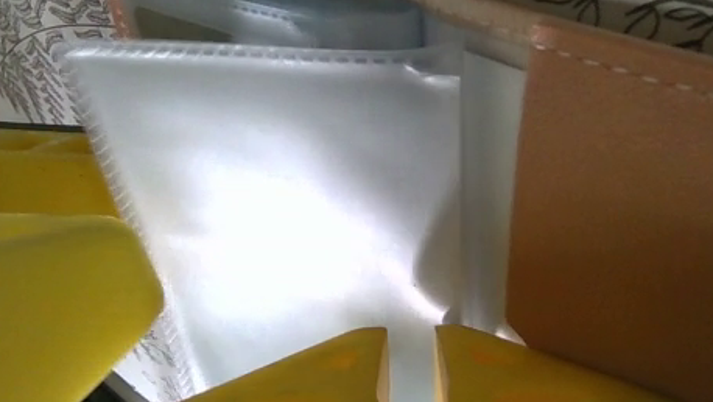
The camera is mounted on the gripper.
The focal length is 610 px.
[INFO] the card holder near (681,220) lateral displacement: Right 1.0 in
